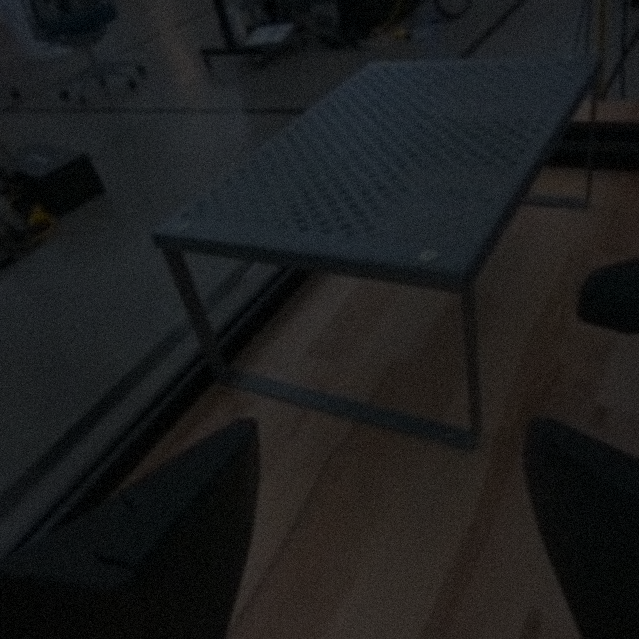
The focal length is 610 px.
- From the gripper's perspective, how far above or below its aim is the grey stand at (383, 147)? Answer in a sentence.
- I'd say 32 mm up.
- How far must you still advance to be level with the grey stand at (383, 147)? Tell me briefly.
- Roughly 351 mm ahead of the tips.
